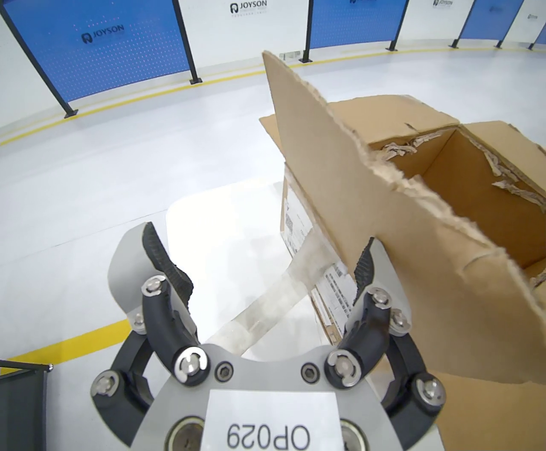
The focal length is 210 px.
(1) Which lies at a shorter distance from the camera: the spot at (186, 75) or the spot at (111, 361)?
Solution: The spot at (111, 361).
(2) Given the spot at (341, 87) and the spot at (99, 245), return the one closer to the camera.
Solution: The spot at (99, 245).
(3) Under 0.9 metres from the camera, the spot at (187, 92)?
Solution: Nope.
(4) The spot at (95, 265) further away than the spot at (190, 19)?
Solution: Nope.
(5) Estimate the real-world distance between the spot at (111, 361) and the spot at (95, 265).
Solution: Around 0.52 metres.
